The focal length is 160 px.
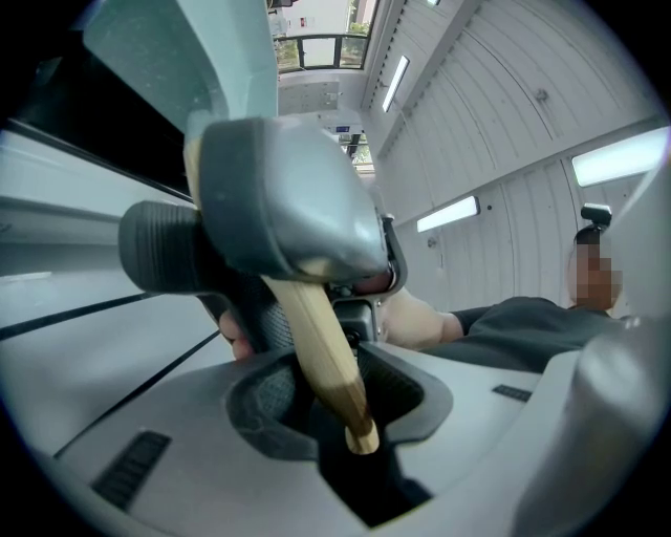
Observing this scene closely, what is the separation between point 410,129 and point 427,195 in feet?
4.51

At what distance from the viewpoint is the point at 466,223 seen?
1743 millimetres

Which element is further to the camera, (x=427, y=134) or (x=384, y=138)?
(x=384, y=138)

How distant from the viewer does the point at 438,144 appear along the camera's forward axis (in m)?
1.78

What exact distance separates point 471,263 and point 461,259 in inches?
6.89

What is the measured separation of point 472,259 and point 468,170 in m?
1.17

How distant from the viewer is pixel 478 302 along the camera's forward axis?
67.11 inches

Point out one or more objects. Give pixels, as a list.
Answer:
- handle (316, 337)

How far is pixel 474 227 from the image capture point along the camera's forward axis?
1619 mm

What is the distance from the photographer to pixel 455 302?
7.068 feet

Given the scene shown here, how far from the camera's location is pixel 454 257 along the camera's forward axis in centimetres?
207.3

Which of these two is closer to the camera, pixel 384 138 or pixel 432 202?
pixel 432 202

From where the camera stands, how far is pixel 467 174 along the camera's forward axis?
1.49 m

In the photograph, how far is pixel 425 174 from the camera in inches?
90.56

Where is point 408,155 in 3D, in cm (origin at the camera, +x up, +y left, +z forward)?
(222.4, -144.6, 259.8)

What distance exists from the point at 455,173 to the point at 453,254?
46.17 inches

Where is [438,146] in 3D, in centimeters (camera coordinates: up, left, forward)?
(184.2, -156.5, 179.6)

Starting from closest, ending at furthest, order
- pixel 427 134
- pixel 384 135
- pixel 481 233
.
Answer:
pixel 481 233, pixel 427 134, pixel 384 135
